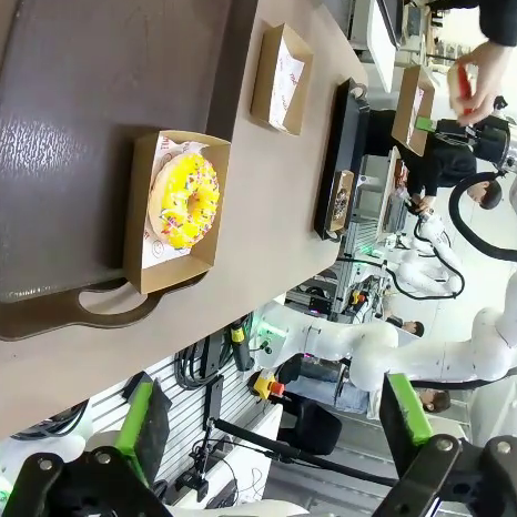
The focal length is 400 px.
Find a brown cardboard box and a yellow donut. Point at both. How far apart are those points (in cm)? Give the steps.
Brown cardboard box: at (163, 275), depth ≈ 38.3 cm
Yellow donut: at (183, 200), depth ≈ 36.6 cm
Difference across the image ≈ 7.5 cm
Depth difference = 38.3 - 36.6 = 1.7 cm
Distance = √(difference across the image² + depth difference²) = √(7.5² + 1.7²) = 7.7 cm
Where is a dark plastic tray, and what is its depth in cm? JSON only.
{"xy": [109, 64], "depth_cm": 28.0}
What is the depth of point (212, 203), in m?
0.412
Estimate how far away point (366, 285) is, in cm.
298.2
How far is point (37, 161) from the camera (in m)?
0.246
